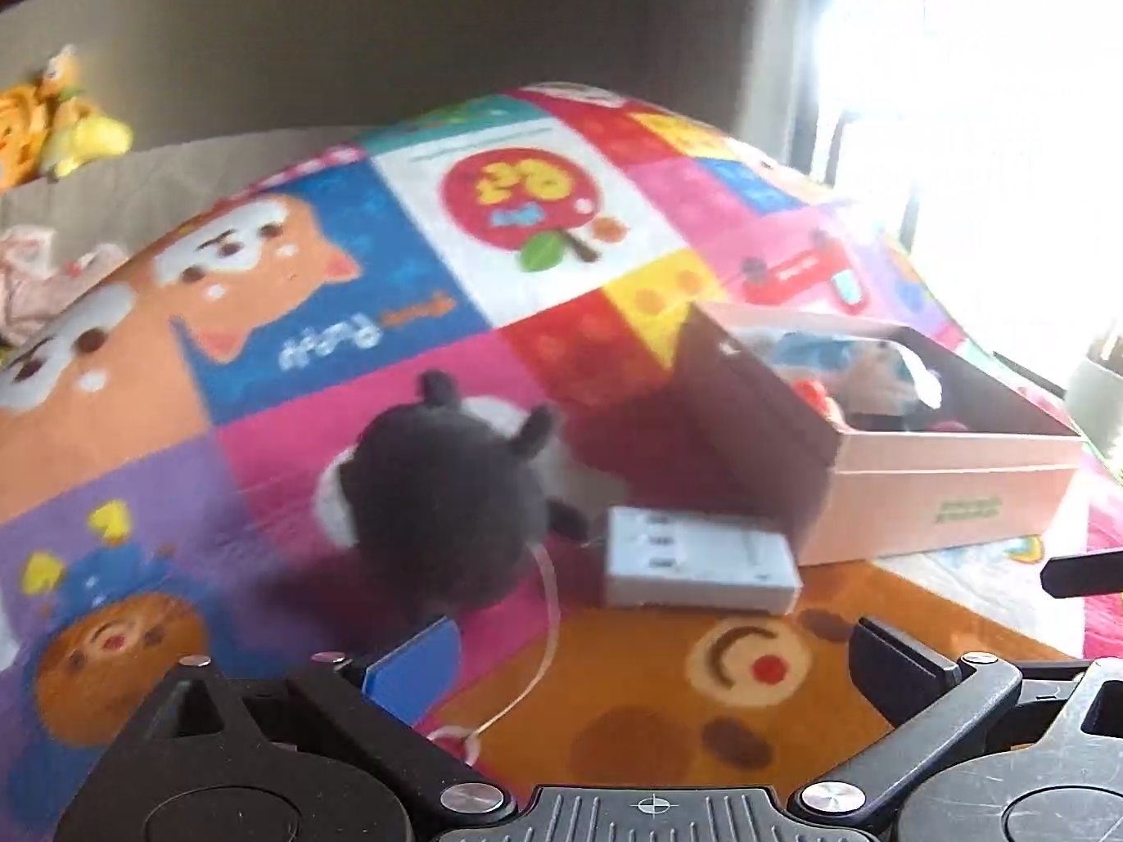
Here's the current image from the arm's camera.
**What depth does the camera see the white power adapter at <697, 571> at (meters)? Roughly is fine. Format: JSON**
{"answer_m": 0.24}

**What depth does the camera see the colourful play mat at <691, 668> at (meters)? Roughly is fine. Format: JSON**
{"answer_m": 0.22}

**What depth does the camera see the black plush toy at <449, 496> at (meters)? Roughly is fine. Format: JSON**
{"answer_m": 0.20}

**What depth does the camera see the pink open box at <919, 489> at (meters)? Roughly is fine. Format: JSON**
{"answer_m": 0.27}

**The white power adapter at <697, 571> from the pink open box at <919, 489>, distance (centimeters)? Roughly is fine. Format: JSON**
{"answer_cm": 12}

